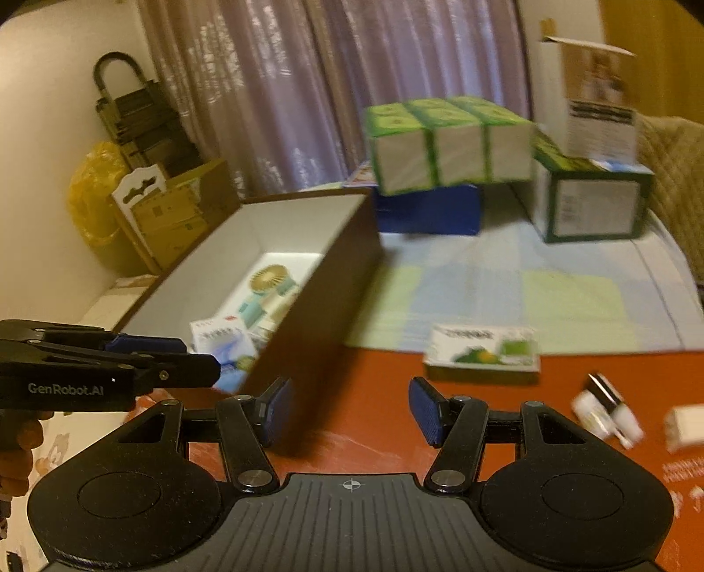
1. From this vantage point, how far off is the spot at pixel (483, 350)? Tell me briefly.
Somewhere near 0.30m.
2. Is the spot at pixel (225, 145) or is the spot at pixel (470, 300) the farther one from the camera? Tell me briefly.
The spot at pixel (225, 145), I'd say.
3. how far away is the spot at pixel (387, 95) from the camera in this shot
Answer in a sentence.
I'd estimate 1.26m.
